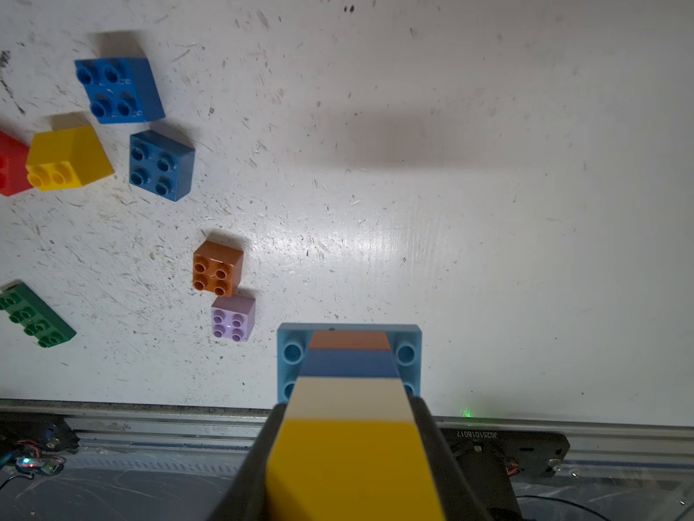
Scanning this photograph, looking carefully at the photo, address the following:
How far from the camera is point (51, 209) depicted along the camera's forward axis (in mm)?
225

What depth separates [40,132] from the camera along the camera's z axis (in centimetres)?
19.8

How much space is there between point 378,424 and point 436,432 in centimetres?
1.5

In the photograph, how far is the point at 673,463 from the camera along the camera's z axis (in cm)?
35.8

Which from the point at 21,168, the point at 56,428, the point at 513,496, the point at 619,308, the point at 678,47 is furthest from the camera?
the point at 56,428

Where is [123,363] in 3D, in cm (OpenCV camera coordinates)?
(-23.6, 10.0, 30.6)

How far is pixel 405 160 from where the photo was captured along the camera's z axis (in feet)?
0.655

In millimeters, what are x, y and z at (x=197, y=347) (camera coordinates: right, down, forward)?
(-149, 81, 291)

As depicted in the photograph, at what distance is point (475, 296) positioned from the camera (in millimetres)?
252

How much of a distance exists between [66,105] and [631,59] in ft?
1.162

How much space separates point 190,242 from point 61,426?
320 mm

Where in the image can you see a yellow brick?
[352,465]

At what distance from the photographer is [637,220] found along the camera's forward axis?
0.217 meters

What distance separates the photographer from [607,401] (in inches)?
12.20

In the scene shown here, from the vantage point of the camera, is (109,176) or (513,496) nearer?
(109,176)

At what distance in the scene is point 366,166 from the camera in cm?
20.2

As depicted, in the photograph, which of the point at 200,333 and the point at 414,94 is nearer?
the point at 414,94

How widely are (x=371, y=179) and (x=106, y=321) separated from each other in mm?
282
